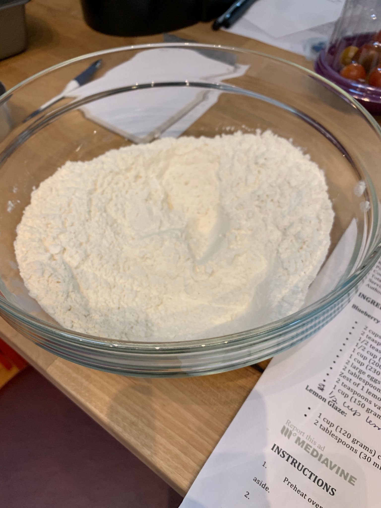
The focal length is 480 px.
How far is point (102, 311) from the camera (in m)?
0.314
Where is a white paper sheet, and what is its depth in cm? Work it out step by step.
Location: (156, 101)
Endpoints: (84, 111), (246, 69)
Size in pixels = √((246 − 84)² + (111 − 69)²) = 167 px
Real size ≈ 14.8 cm
Distance from the camera = focal length × real size ÷ size in pixels = 480 × 14.8 ÷ 167 = 42.5 cm
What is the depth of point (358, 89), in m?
0.435
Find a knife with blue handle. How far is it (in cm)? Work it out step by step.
Location: (69, 88)
Endpoints: (24, 121), (101, 62)
Size in pixels = √((101 − 24)² + (121 − 62)²) = 97 px
Real size ≈ 8.3 cm
Distance from the camera = focal length × real size ÷ size in pixels = 480 × 8.3 ÷ 97 = 41.1 cm
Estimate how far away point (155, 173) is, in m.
0.381
